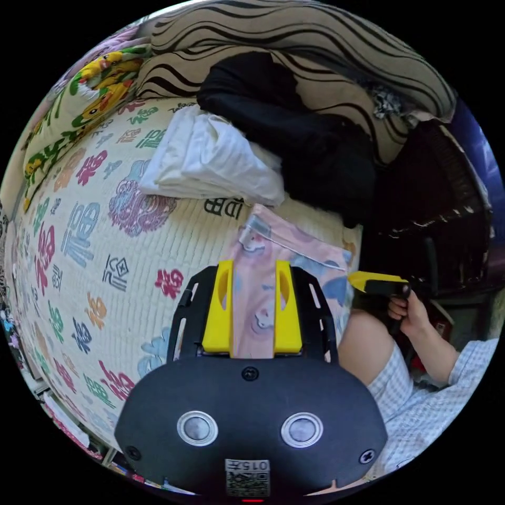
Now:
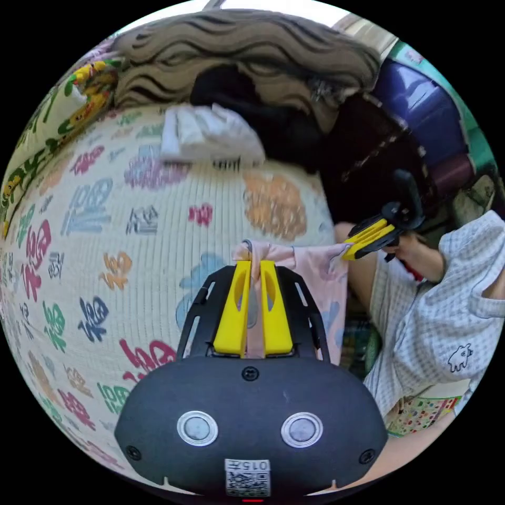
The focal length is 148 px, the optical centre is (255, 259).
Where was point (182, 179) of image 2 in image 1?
[160, 224]
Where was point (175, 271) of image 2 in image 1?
[139, 334]
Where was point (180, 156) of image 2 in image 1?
[160, 192]
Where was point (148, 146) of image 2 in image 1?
[141, 164]
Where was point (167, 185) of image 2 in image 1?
[142, 232]
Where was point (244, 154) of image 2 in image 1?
[250, 193]
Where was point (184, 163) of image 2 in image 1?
[170, 198]
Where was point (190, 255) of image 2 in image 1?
[152, 325]
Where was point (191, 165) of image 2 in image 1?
[176, 203]
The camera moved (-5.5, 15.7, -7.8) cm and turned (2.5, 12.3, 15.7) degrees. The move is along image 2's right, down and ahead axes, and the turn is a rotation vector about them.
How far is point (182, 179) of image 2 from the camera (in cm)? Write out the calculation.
In image 1: (160, 224)
Lens distortion: too large to triangulate
Depth ≈ 24.3 cm
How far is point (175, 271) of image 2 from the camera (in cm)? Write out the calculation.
In image 1: (139, 334)
Lens distortion: too large to triangulate
Depth ≈ 20.6 cm
